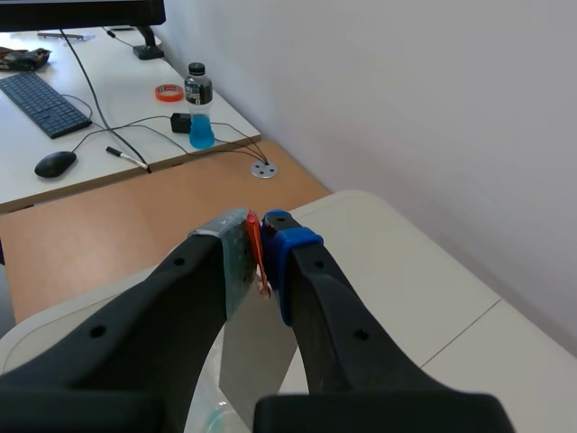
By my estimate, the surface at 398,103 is 652 millimetres from the camera.
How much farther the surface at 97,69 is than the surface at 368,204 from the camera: 675 millimetres.
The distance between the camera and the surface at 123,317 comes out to 67 millimetres.
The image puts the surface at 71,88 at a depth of 1126 millimetres.
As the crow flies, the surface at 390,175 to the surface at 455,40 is 279 millimetres.
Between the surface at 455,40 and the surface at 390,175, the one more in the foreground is the surface at 455,40.
